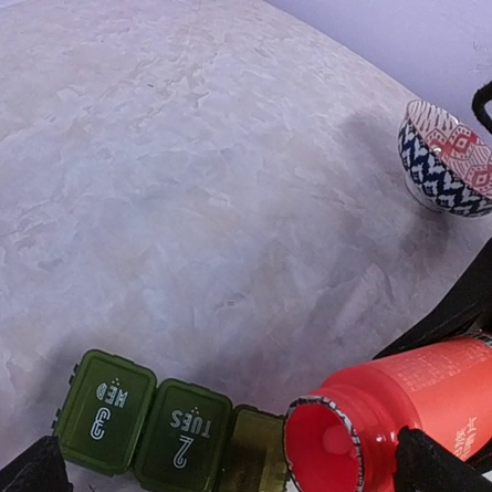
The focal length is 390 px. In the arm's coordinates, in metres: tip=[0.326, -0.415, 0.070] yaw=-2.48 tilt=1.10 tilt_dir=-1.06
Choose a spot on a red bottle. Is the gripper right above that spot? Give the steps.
Red bottle: at (412, 415)
Going straight down, the gripper lands at: (201, 471)
Error right in the image ≈ 0.050 m
Error up in the image ≈ 0.008 m
Image right, in the arm's axes = (cos(yaw), sin(yaw)) = (cos(-2.48), sin(-2.48)) = (-0.789, -0.614)
Image up, in the arm's axes = (-sin(yaw), cos(yaw)) = (0.614, -0.789)
Move = error right · image right + error up · image up = 0.050 · (-0.789, -0.614) + 0.008 · (0.614, -0.789) = (-0.035, -0.037) m
New position = tip + move = (0.326, -0.415) + (-0.035, -0.037) = (0.291, -0.452) m
Distance to move = √((-0.035)² + (-0.037)²) = 0.051 m
Lined up (within 0.02 m)? 0.051 ≥ 0.02, so no
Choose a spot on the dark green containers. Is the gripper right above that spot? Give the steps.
Dark green containers: at (168, 426)
Going straight down, the gripper lands at: (201, 471)
Error right in the image ≈ -0.012 m
Error up in the image ≈ 0.016 m
Image right, in the arm's axes = (cos(yaw), sin(yaw)) = (cos(-2.48), sin(-2.48)) = (-0.789, -0.614)
Image up, in the arm's axes = (-sin(yaw), cos(yaw)) = (0.614, -0.789)
Move = error right · image right + error up · image up = -0.012 · (-0.789, -0.614) + 0.016 · (0.614, -0.789) = (0.019, -0.005) m
New position = tip + move = (0.326, -0.415) + (0.019, -0.005) = (0.345, -0.420) m
Distance to move = √(0.019² + (-0.005)²) = 0.01965 m
Lined up (within 0.02 m)? 0.01965 < 0.02, so yes
